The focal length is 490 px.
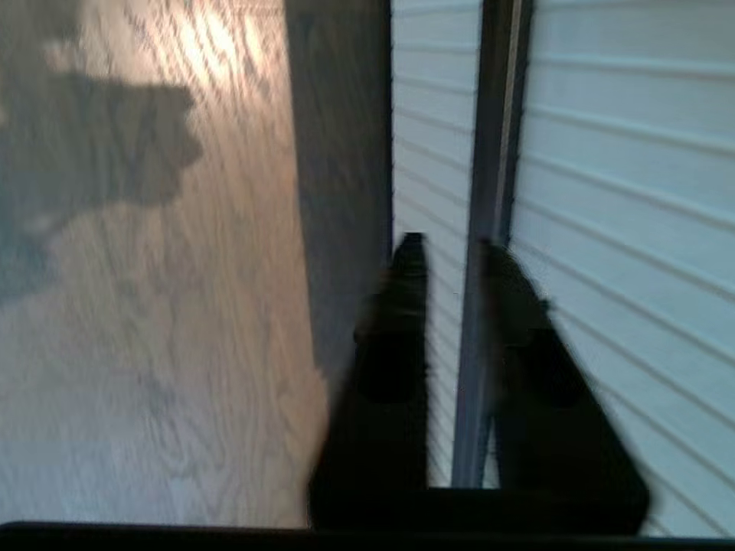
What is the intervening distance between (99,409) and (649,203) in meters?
0.506

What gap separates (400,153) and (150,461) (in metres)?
0.422

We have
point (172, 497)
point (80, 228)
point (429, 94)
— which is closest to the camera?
point (429, 94)

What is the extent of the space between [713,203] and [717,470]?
0.091 metres

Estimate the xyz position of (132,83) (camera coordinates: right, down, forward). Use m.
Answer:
(-0.180, -0.149, 0.394)

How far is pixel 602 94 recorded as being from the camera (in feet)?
0.568

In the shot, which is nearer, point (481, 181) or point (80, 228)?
point (481, 181)

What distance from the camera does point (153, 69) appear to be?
0.395 m

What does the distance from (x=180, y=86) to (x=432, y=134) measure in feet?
0.735

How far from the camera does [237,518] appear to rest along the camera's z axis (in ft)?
2.005

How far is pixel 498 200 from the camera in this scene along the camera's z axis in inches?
9.16

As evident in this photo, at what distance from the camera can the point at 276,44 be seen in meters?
0.418

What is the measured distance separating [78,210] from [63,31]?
13.2cm

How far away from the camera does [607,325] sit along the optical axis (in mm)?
192

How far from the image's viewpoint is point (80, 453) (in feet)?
1.652

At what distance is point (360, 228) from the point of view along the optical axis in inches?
20.33

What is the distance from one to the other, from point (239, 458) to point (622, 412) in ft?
1.591

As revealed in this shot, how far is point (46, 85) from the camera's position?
1.236 feet

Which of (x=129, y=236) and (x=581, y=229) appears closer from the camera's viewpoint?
(x=581, y=229)

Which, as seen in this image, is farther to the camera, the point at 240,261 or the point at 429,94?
the point at 240,261

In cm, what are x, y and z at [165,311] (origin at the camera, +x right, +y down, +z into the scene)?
(-18.8, 3.4, 47.7)

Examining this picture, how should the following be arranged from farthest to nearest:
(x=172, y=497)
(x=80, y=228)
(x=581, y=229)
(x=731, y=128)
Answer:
(x=172, y=497)
(x=80, y=228)
(x=581, y=229)
(x=731, y=128)

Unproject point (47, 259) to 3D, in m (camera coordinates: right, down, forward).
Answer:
(-0.261, -0.014, 0.423)
